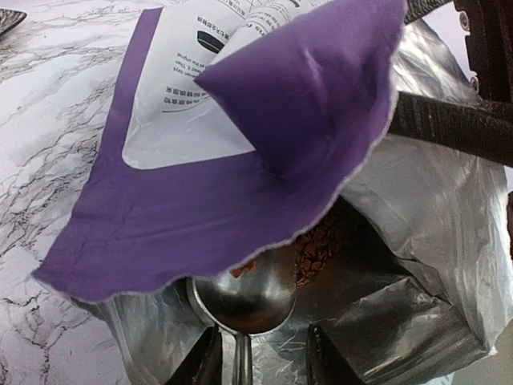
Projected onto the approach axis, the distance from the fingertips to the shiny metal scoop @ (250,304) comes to 3.3 centimetres.
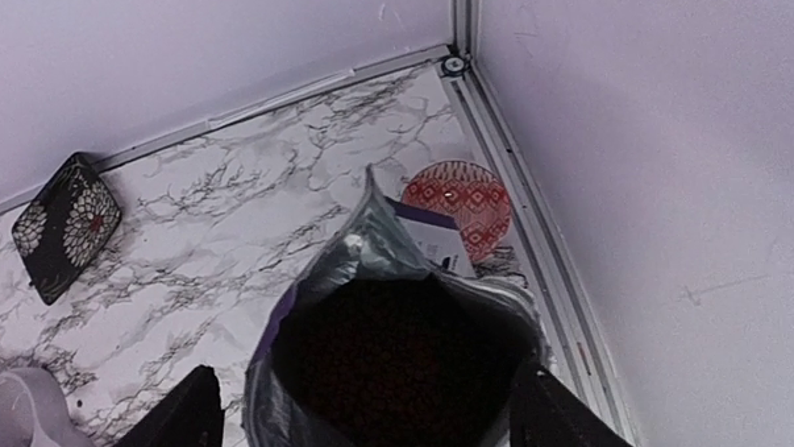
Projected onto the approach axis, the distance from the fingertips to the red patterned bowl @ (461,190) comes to 37.8 centimetres.
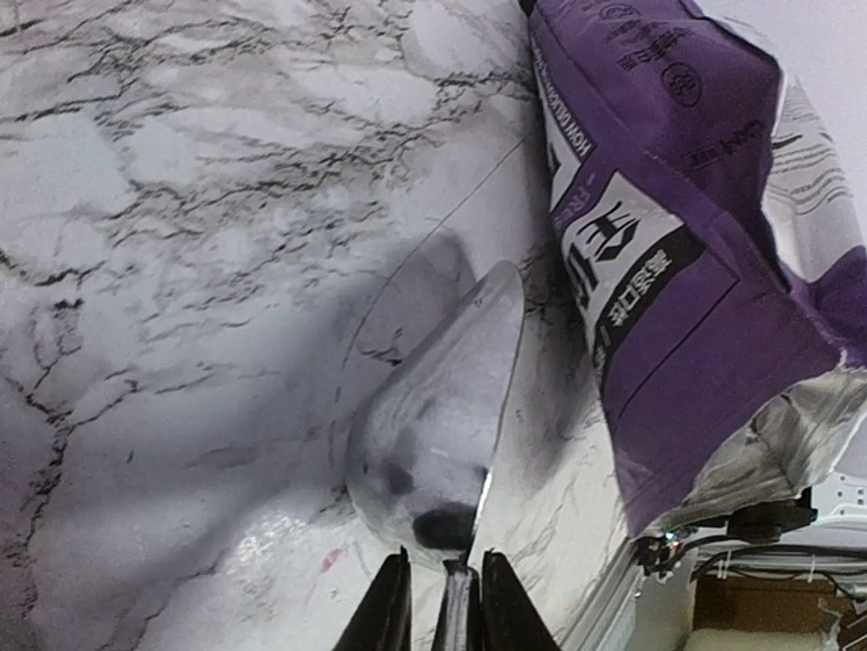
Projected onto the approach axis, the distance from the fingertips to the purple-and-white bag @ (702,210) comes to 8.8 centimetres.
